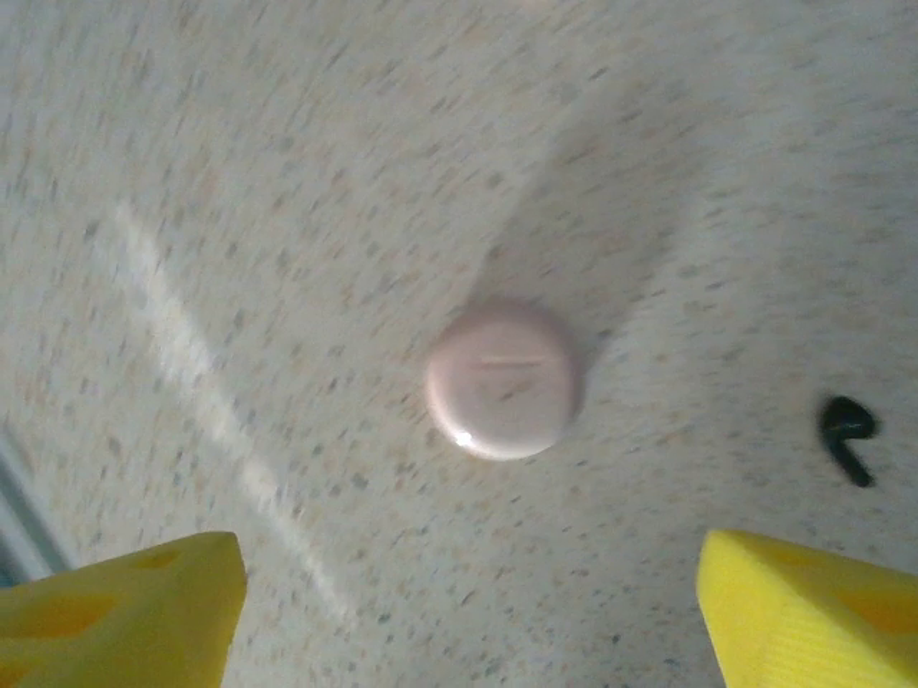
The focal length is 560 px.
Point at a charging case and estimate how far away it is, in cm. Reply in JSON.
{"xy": [505, 379], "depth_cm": 18.4}
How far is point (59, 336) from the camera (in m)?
0.19
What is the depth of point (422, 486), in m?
0.19
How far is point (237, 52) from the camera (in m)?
0.18
